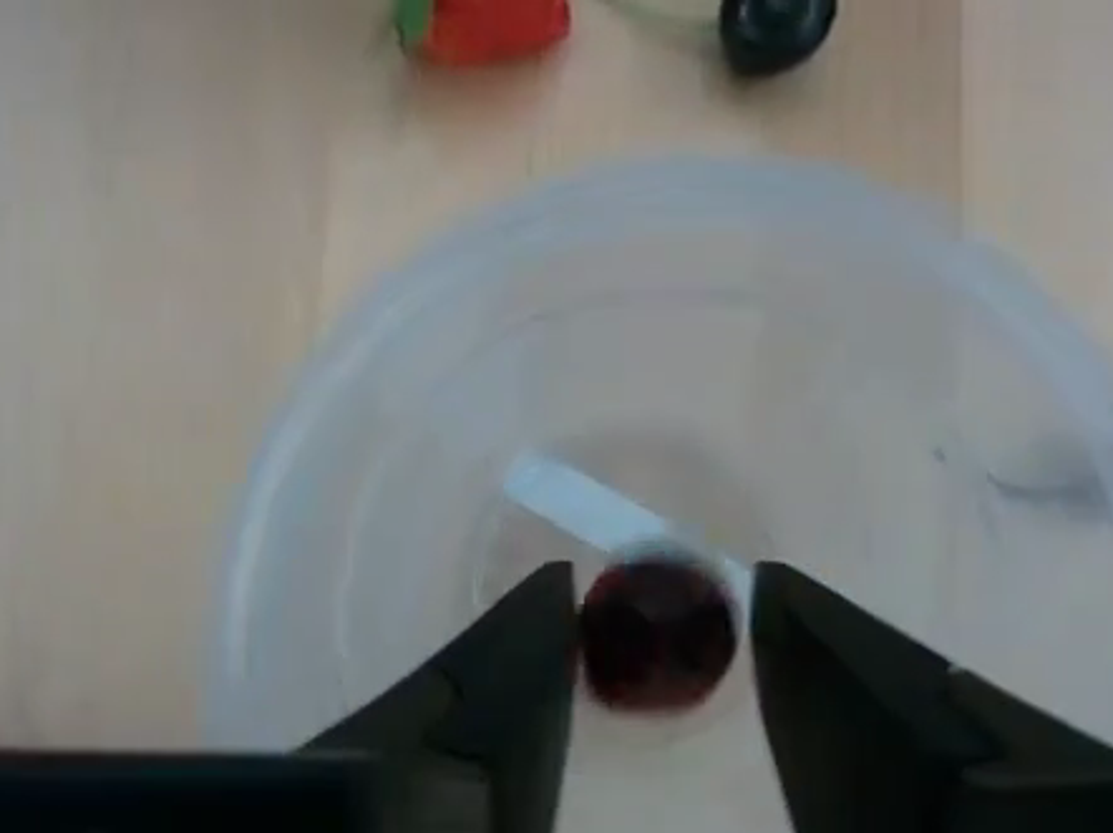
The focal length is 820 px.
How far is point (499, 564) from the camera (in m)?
0.17
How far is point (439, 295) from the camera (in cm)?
17.6
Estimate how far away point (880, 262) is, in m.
0.18
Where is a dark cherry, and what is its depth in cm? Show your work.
Location: (661, 607)
Endpoints: (650, 558), (665, 708)
Span in the image = √((665 − 650)² + (708 − 558)²) = 151 px
Physical span ≈ 1.8 cm
Depth = focal length × physical span / span in the image = 820 × 1.8 / 151 = 9.8 cm
